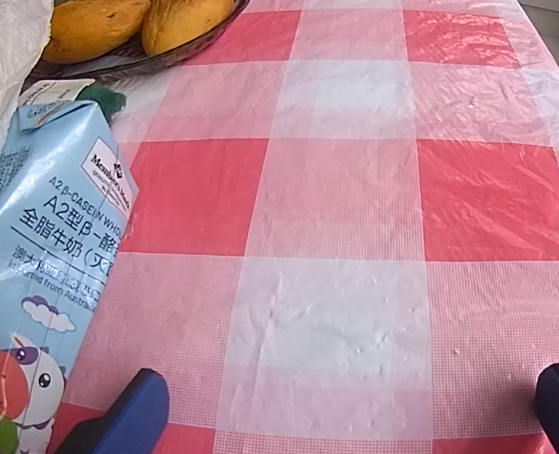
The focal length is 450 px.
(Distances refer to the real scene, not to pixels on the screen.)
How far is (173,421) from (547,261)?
12.1cm

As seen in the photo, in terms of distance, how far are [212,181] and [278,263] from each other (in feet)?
0.145

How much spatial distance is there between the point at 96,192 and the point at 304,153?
7.5cm

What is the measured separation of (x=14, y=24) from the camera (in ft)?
0.347

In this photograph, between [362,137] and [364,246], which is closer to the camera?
[364,246]

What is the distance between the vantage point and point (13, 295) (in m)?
0.100

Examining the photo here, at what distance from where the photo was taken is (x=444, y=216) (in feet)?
0.451

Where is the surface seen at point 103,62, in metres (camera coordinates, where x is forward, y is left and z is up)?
(0.219, 0.099, 0.089)

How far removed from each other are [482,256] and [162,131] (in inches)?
5.29

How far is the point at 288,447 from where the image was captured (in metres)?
0.102

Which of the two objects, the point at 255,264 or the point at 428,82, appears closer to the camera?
the point at 255,264

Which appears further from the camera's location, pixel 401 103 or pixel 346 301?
pixel 401 103

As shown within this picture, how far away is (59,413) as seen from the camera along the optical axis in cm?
11.5

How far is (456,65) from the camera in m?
0.186

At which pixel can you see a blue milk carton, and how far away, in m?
[6, 285], 0.098 m

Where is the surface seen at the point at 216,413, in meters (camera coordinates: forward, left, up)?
(0.110, 0.018, -0.049)

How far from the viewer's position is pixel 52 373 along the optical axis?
10.6 cm

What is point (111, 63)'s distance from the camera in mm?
217
